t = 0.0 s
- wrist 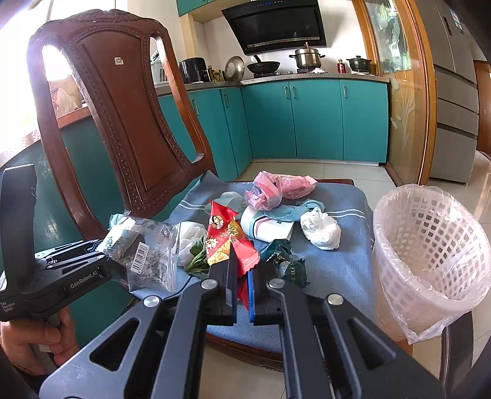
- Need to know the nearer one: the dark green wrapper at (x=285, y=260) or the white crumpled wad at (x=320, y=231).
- the dark green wrapper
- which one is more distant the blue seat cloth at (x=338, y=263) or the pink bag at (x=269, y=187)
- the pink bag
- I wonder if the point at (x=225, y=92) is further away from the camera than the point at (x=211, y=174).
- yes
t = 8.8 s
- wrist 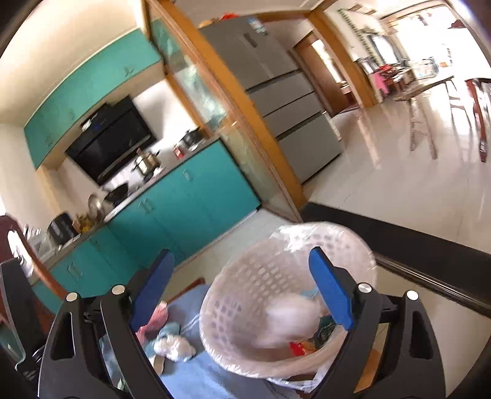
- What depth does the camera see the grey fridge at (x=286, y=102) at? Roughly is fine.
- 149 cm
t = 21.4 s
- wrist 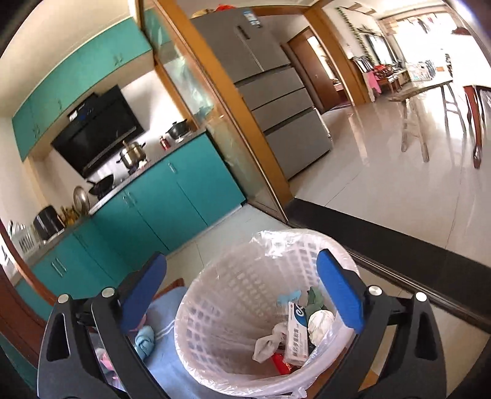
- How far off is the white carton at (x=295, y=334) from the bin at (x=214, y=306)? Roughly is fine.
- 16 cm
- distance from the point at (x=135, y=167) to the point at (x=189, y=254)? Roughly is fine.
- 91 cm
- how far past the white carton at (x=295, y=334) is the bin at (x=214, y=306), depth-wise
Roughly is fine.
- 5 cm
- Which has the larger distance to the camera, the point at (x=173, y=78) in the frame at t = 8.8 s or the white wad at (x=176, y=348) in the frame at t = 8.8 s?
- the point at (x=173, y=78) in the frame at t = 8.8 s
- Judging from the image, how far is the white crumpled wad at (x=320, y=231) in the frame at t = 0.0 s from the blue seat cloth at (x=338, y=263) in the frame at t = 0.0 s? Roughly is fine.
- 6 cm
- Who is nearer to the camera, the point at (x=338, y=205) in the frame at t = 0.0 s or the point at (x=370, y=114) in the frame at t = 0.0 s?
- the point at (x=338, y=205) in the frame at t = 0.0 s
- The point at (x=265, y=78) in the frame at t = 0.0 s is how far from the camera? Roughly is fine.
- 130 cm
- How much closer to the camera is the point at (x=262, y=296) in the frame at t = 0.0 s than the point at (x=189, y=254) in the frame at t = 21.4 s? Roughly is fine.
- 139 cm
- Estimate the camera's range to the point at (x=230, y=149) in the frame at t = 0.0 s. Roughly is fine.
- 136 cm
